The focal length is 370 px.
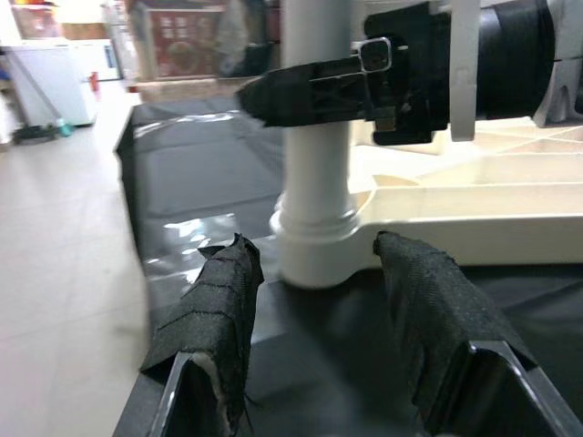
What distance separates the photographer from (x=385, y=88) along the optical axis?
151mm

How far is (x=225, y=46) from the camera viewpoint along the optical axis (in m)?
1.15

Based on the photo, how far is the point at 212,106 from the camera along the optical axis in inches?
28.36

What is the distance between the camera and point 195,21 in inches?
43.51

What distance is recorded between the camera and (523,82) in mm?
143

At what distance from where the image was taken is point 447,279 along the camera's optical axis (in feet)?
0.24

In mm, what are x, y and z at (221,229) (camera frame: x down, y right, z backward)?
(9, -57, -293)

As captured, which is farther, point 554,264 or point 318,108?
point 554,264

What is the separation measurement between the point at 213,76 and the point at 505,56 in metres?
1.17

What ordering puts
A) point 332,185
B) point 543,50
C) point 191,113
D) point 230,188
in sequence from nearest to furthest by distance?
point 543,50 → point 332,185 → point 230,188 → point 191,113

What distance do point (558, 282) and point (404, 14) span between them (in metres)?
0.18

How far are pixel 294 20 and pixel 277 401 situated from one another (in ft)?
0.55

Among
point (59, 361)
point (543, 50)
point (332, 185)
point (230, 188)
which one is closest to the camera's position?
point (543, 50)

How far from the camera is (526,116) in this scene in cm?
15.6

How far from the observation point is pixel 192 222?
30.7 centimetres

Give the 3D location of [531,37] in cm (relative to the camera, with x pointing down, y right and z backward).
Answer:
(-6.8, 8.9, -13.7)

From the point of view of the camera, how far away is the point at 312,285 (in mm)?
222

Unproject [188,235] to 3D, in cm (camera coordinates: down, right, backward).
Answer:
(1.3, -8.2, -28.9)

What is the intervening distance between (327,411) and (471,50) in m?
0.15

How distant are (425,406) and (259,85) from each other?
0.15 m

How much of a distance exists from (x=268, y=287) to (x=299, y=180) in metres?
0.07

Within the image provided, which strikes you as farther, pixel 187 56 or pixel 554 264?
pixel 187 56

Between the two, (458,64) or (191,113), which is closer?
(458,64)
